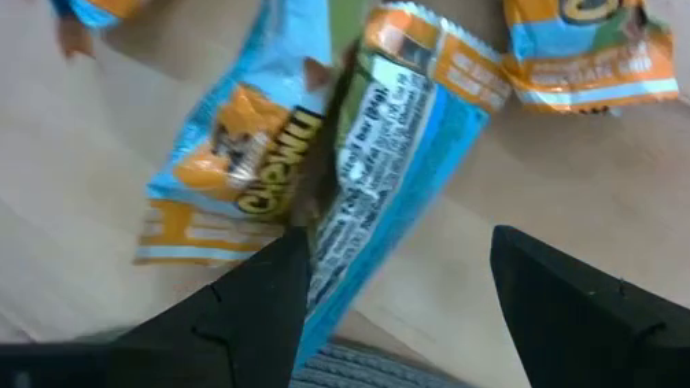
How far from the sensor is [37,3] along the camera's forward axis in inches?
5.63

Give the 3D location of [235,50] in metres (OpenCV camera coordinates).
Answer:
(-0.032, -0.042, 0.130)

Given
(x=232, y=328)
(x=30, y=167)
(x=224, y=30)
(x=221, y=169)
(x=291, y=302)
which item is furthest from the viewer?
(x=30, y=167)

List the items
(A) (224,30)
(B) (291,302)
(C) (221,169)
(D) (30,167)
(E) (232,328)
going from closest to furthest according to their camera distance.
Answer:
(E) (232,328), (B) (291,302), (C) (221,169), (A) (224,30), (D) (30,167)

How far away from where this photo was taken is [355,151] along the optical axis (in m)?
0.104

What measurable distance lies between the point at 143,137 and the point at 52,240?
52 millimetres

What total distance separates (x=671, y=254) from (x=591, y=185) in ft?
0.089

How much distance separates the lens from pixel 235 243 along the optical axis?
0.125 metres

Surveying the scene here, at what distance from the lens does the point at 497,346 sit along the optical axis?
12.7cm

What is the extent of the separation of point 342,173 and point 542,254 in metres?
0.047

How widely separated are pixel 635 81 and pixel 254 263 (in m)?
0.090

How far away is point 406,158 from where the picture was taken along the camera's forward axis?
10.6cm

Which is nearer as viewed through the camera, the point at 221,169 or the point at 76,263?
the point at 221,169

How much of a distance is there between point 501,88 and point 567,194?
3.3 cm

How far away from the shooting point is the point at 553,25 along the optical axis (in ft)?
0.308

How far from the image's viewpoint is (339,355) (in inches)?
5.44

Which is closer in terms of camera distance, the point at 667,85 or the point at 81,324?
the point at 667,85

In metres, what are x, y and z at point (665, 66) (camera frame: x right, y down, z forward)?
(0.070, -0.028, 0.093)

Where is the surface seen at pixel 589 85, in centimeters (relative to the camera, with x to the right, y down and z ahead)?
(5.6, -2.5, 9.8)

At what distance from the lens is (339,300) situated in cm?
11.9

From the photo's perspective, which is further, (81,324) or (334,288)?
(81,324)

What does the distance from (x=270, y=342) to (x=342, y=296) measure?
4.3cm

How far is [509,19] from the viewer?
0.327 ft
